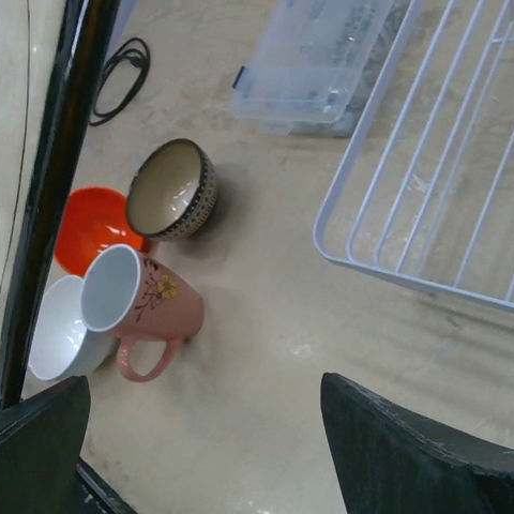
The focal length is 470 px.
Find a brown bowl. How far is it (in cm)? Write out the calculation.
Pixel: (171, 197)
Opposite edges: (147, 236), (200, 148)
Apparent span = √((200 - 147)² + (236 - 148)²) = 103 px
Actual span ≈ 10.4 cm
Depth = focal length × actual span / apparent span = 470 × 10.4 / 103 = 47.5 cm
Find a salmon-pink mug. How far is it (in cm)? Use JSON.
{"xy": [140, 302], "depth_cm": 38.7}
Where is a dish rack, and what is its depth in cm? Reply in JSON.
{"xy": [487, 208], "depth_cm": 32.7}
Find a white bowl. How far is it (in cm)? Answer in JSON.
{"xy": [53, 356], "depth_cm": 54.1}
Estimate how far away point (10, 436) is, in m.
0.085
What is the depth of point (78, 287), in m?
0.528
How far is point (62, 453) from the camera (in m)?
0.115
